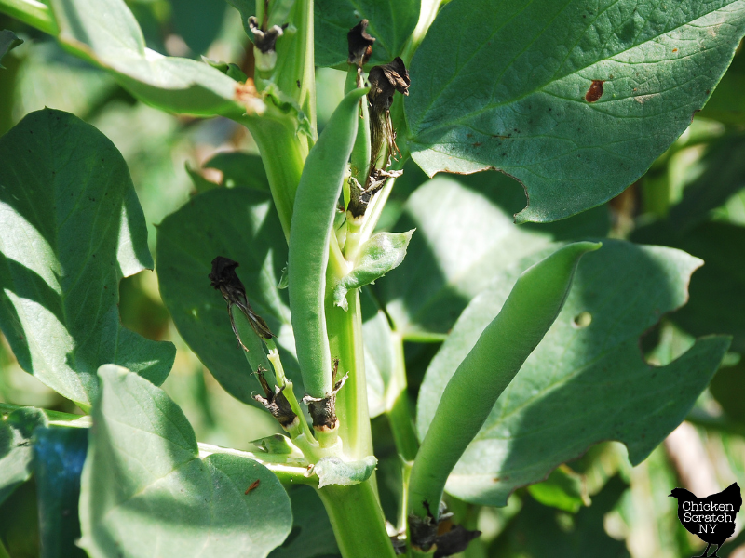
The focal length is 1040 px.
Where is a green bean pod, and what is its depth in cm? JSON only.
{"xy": [316, 243], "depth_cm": 23.8}
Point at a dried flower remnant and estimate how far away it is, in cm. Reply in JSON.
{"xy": [384, 102], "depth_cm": 26.1}
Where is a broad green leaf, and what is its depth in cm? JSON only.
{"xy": [579, 372], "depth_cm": 31.5}
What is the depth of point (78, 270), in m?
0.281
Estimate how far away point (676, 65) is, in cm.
27.0
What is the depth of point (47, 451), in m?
0.244
